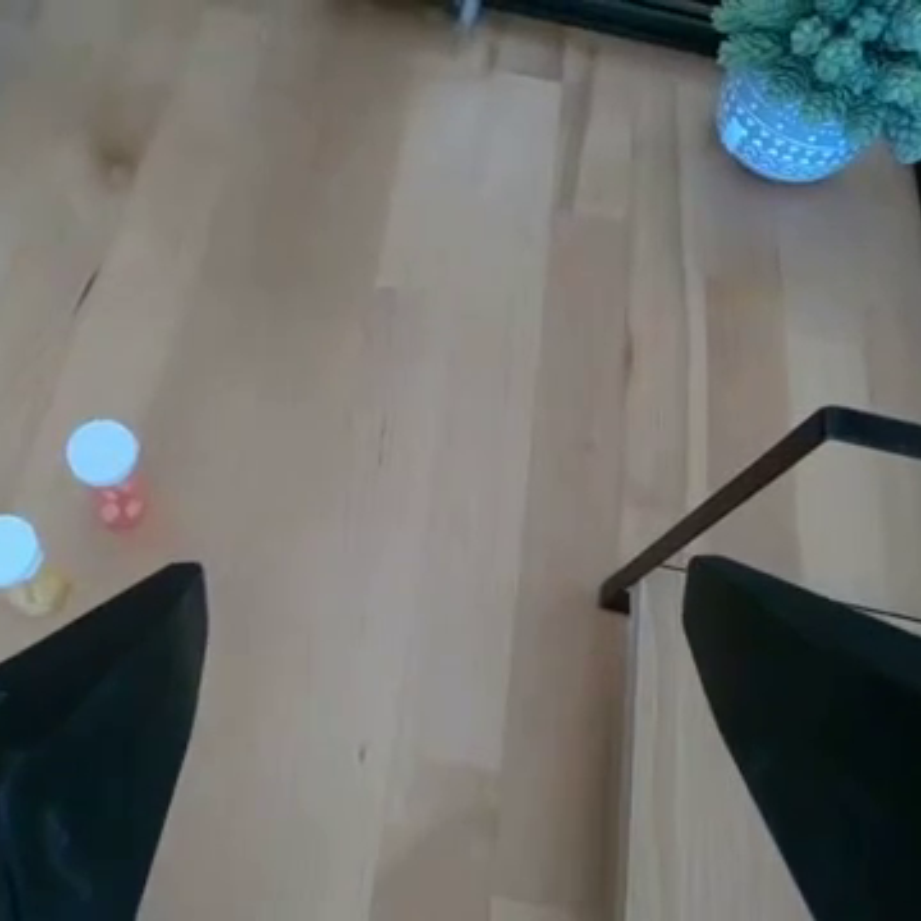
Should a centred tool travel towards or away from the right side of the frame to grab the small medicine bottle located at (x=6, y=566)? away from
Laying a cloth over one half of the frame, right or left, which half leaves the pink bottle located at (x=103, y=446) covered? left
